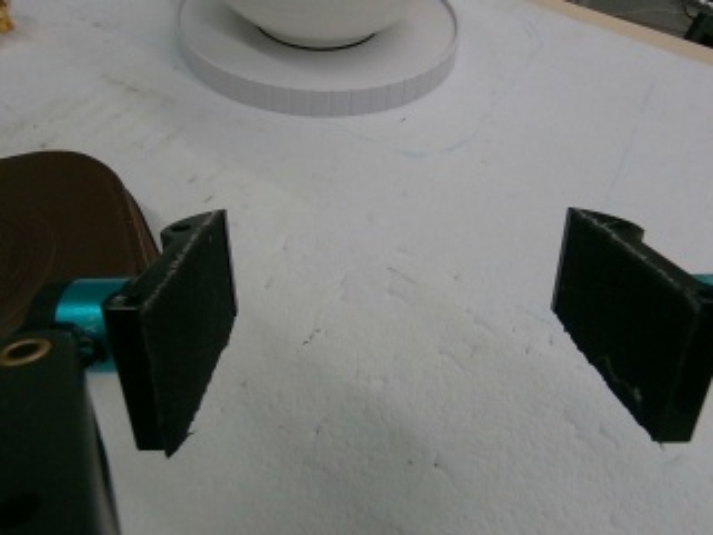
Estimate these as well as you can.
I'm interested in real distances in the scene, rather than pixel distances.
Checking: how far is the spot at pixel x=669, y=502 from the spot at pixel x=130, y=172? 23 centimeters
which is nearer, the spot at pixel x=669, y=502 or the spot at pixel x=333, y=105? the spot at pixel x=669, y=502
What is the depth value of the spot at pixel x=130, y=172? 21 centimeters
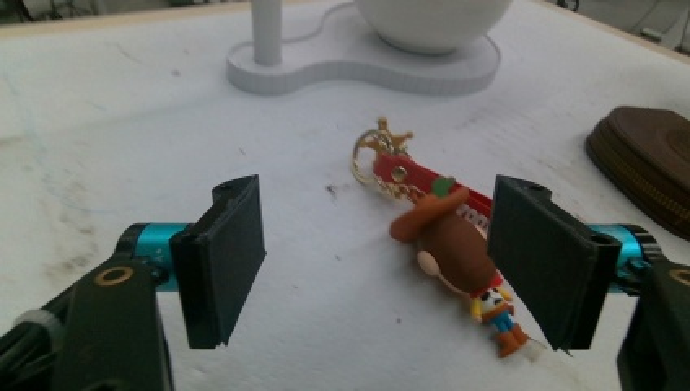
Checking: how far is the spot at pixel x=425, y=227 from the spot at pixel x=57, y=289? 15 centimeters
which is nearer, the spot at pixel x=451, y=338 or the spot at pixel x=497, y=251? the spot at pixel x=497, y=251
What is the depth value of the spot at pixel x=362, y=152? 22 centimeters
